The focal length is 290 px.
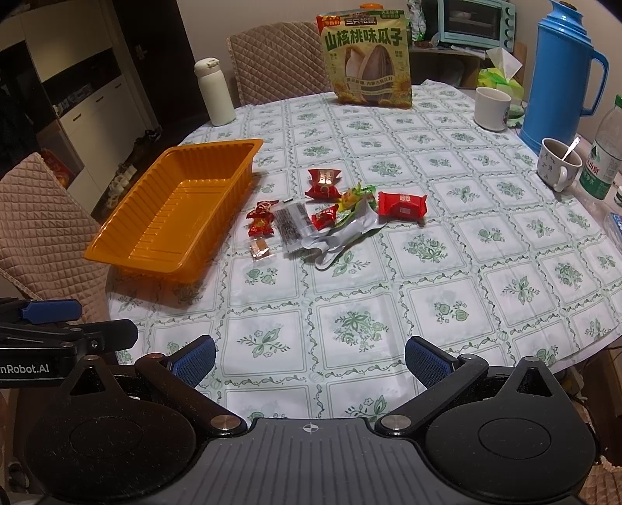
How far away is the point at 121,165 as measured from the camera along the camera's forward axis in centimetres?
214.1

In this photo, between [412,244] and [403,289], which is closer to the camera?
[403,289]

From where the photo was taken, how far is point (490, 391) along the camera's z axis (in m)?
0.074

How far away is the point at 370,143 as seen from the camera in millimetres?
496

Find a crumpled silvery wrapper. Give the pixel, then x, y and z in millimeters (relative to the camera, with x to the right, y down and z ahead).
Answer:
(342,237), at (38, -38, 342)

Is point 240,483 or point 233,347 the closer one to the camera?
point 240,483

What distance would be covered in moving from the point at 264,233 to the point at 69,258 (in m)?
0.842

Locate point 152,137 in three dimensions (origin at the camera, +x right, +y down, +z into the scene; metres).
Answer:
(-1.665, -1.382, 2.503)

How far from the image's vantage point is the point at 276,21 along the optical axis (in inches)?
39.88

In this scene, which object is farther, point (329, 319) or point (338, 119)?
point (338, 119)

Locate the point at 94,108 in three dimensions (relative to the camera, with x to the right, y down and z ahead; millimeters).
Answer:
(-1859, -1386, 1689)

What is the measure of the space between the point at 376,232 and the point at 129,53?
3.401 meters

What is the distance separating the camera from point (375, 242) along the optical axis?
1.156 feet

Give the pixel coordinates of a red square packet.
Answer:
[402,207]

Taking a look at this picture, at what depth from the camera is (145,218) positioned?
0.438m

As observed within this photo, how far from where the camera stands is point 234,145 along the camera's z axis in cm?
44.2

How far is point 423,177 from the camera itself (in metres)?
0.418

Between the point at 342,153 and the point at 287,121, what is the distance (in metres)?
0.214

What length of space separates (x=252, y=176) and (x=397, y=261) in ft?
0.960
